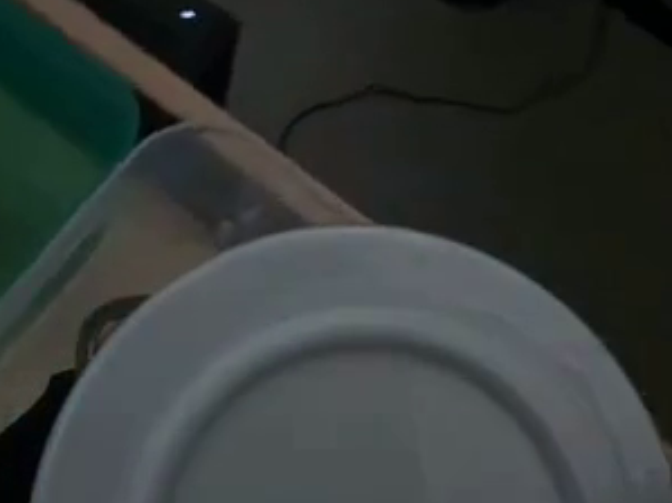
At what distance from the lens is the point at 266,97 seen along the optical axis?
1.248m

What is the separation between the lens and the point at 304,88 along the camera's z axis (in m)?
1.272

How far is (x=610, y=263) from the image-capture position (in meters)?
1.322

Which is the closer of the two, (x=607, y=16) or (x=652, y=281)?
(x=652, y=281)

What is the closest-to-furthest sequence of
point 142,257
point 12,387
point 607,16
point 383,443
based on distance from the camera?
1. point 383,443
2. point 12,387
3. point 142,257
4. point 607,16

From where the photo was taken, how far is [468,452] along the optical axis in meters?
0.051

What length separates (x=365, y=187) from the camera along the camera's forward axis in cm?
125.3

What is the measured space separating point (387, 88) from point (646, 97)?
470 mm

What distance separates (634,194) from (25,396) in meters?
1.285

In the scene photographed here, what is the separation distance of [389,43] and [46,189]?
44.71 inches

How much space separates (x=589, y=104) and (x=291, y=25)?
1.786 ft

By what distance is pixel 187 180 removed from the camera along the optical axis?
0.237 metres

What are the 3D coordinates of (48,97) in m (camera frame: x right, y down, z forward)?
(-0.105, -0.057, 0.258)

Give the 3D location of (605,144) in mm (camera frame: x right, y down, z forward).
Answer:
(457, -183, 1384)

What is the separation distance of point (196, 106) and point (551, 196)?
1.120 metres

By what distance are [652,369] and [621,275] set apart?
0.525 ft

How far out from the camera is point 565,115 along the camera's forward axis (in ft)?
4.538

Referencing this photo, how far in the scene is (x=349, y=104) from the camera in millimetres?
1289

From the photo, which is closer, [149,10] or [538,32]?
[149,10]

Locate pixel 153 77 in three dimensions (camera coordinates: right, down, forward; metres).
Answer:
(-0.073, -0.070, 0.290)

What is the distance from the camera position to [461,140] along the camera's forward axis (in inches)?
52.03

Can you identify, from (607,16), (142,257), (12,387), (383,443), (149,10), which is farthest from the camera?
(607,16)

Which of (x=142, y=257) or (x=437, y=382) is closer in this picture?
(x=437, y=382)
